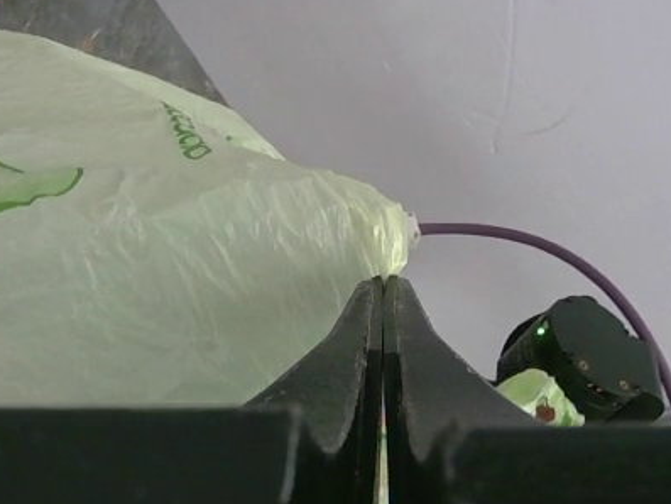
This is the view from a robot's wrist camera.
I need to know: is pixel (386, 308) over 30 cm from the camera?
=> No
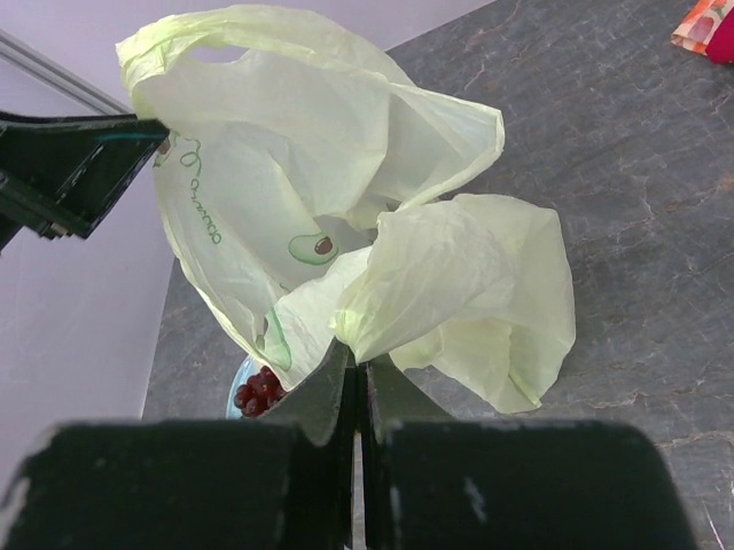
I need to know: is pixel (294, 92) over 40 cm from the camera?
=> No
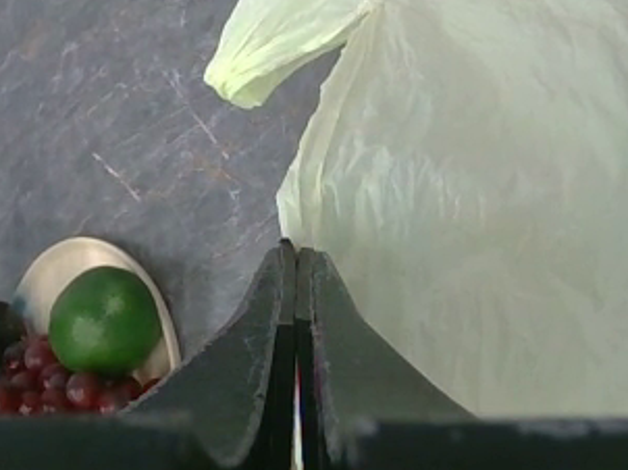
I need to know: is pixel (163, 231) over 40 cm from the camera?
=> Yes
